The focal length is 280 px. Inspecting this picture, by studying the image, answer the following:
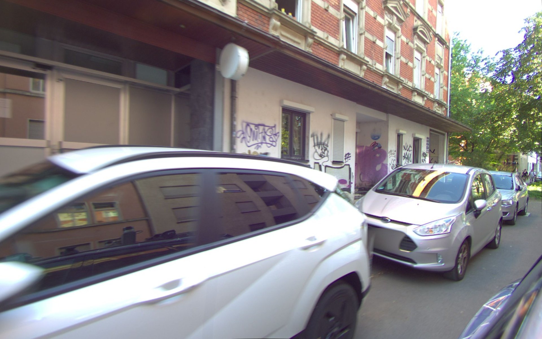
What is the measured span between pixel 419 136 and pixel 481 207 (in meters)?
9.99

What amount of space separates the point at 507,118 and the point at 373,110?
49.7ft

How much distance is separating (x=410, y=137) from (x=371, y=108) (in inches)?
133

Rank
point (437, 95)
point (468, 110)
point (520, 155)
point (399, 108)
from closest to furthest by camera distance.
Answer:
1. point (399, 108)
2. point (437, 95)
3. point (468, 110)
4. point (520, 155)

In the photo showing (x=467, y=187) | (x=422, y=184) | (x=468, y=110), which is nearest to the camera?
(x=467, y=187)

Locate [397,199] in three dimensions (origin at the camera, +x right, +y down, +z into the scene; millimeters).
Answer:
(2064, 508, 4443)

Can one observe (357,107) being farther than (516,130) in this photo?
No

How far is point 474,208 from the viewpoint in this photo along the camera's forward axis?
422cm

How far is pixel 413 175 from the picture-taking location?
5766 mm

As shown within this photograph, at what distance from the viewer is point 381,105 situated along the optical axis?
9968mm

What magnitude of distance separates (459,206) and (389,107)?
6.95 meters

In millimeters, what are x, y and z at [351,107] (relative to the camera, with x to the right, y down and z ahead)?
(2705, -1815, 9008)

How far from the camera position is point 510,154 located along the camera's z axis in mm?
41291

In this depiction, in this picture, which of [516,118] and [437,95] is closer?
[437,95]

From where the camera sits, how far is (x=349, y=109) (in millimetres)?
8968

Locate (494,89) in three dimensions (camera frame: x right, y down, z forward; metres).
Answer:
(14.91, -4.86, 18.37)

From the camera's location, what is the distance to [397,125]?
11417 millimetres

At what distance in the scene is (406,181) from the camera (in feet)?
19.8

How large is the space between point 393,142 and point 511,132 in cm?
1367

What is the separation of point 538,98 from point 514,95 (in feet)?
9.65

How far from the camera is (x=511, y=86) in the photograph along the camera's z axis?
18.1 meters

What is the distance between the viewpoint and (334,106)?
27.5ft

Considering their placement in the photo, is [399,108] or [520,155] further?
[520,155]
